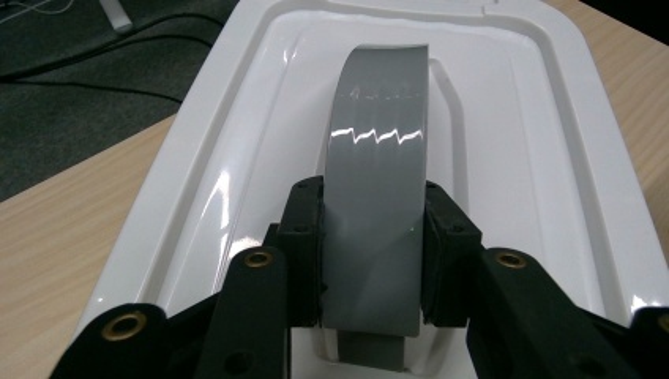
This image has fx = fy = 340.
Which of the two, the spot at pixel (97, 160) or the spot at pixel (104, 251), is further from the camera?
the spot at pixel (97, 160)

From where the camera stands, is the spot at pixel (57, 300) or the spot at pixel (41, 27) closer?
the spot at pixel (57, 300)

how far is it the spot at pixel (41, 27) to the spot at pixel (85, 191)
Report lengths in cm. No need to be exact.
158 centimeters

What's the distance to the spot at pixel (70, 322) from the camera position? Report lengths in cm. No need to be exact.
22 centimeters

